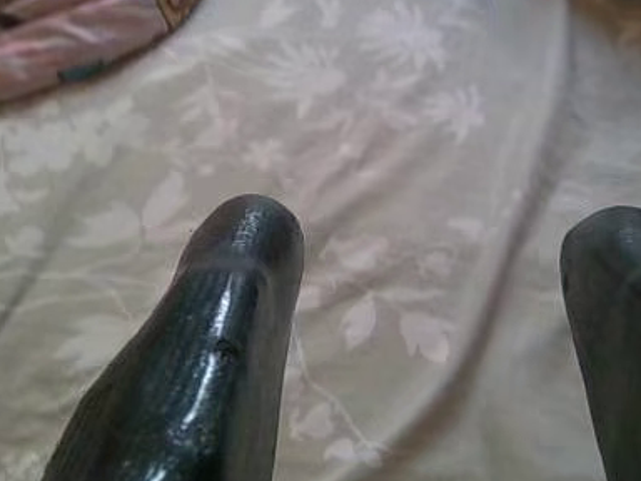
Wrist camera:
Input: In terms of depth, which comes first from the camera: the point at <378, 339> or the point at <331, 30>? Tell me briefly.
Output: The point at <378, 339> is nearer.
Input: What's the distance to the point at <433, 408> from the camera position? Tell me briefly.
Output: Roughly 38.8 cm.
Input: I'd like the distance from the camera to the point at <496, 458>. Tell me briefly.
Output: The camera is 37.6 cm from the point at <496, 458>.
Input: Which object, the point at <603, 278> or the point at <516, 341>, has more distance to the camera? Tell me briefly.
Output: I'd go with the point at <516, 341>.
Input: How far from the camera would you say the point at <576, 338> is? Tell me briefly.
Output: 10.0 cm from the camera.
